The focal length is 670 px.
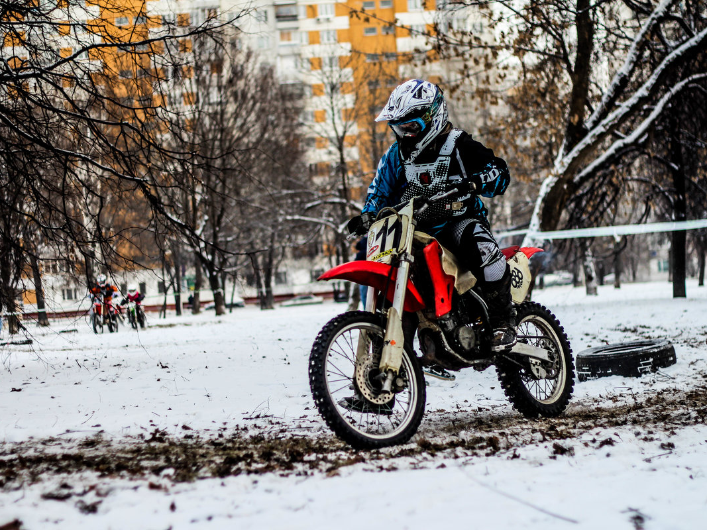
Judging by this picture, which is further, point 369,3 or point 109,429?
point 369,3

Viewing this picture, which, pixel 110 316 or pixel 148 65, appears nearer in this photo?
pixel 148 65

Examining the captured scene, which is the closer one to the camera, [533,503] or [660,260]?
[533,503]

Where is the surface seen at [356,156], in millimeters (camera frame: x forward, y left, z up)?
(46354, -224, 7489)

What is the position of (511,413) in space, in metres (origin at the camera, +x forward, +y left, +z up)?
(5.06, -1.18, -1.11)

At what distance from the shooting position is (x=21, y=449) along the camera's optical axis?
12.8ft

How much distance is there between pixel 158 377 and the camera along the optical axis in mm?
7087

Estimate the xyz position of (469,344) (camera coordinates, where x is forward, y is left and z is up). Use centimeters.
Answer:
(443, -76, -52)

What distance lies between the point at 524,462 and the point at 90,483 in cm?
206

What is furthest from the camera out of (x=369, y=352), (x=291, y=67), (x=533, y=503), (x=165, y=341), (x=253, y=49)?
(x=291, y=67)

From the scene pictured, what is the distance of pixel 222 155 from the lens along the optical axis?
672cm

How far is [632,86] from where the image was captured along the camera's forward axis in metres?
16.3

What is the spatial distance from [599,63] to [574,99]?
15.8ft

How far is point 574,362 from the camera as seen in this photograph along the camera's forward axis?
726 centimetres

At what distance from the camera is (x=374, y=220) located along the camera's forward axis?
14.7 feet

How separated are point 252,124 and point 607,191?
53.5ft

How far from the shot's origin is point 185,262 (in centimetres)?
3862

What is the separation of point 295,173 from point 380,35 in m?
33.7

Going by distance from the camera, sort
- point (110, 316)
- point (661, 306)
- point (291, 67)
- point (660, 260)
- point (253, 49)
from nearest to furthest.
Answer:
point (661, 306)
point (110, 316)
point (253, 49)
point (291, 67)
point (660, 260)

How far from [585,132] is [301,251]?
26.5 m

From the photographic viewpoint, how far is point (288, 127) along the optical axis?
105ft

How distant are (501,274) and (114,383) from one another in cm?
419

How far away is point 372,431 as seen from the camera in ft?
12.7
